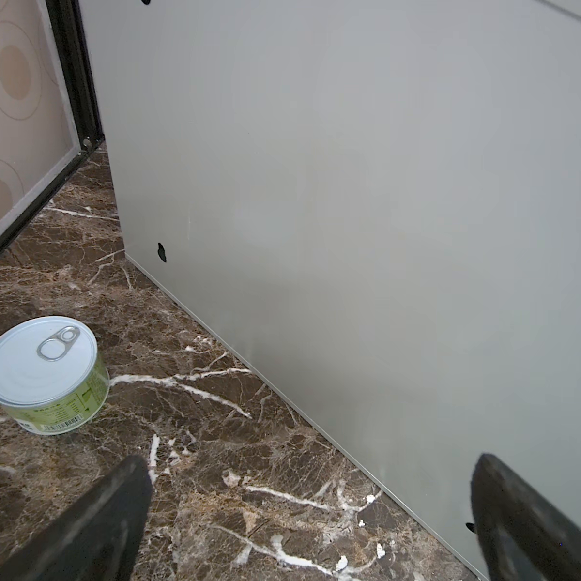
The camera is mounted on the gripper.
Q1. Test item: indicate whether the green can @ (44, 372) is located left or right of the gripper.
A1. left

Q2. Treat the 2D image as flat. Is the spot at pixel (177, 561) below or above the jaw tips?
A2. below

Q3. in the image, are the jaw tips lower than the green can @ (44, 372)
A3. yes

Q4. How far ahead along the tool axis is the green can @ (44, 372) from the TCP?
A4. 15 centimetres

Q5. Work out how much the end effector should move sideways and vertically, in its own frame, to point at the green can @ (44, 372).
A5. left by 21 centimetres and down by 8 centimetres

